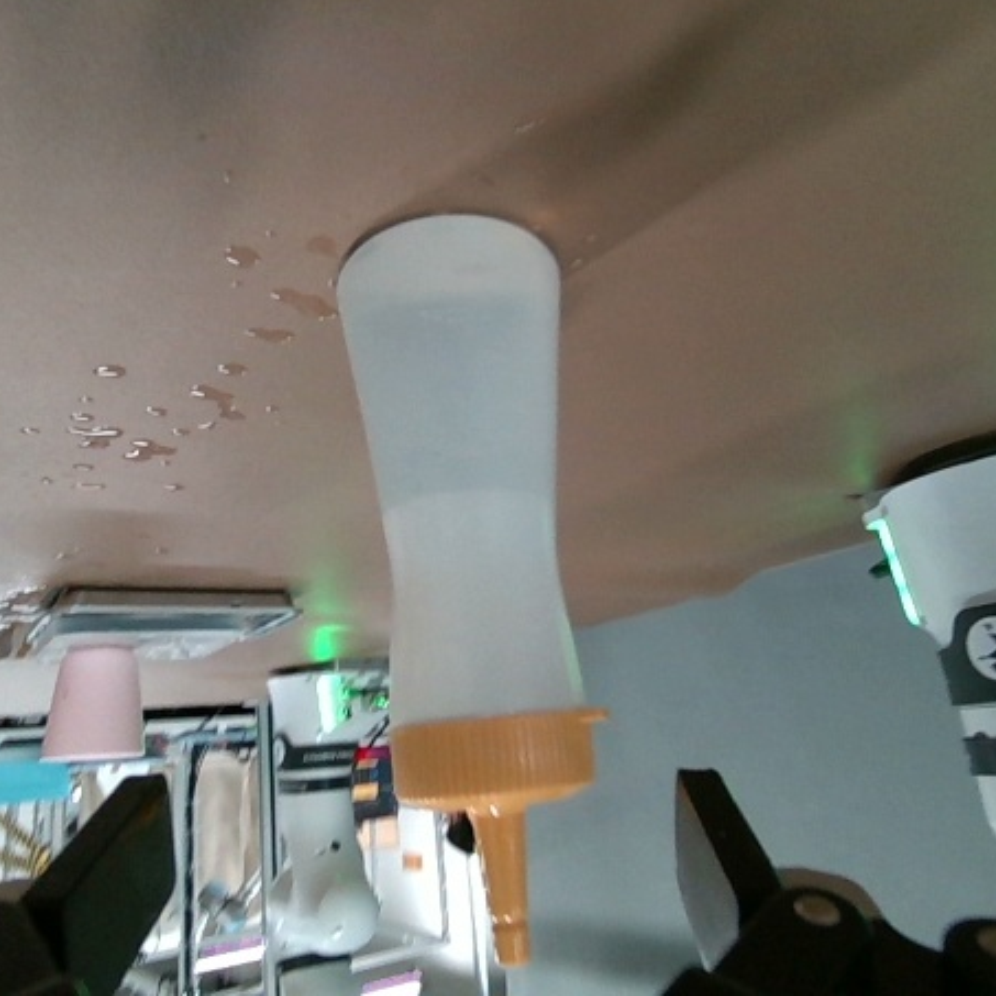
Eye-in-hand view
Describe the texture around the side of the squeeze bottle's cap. Fine vertical ridges
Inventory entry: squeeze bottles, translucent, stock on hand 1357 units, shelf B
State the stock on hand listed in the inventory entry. The stock on hand is 1357 units.
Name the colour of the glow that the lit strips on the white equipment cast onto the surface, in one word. Green
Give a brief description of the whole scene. The view is upside down and shows a translucent squeeze bottle with an orange cap standing on a brown surface with scattered liquid drops. A pink cup and a metal tray are off to one side, and white robotic equipment stands nearby. Dark gripper fingers show at the edge of the picture, with a cluttered room in the background.
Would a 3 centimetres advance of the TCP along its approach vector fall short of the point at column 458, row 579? Yes.
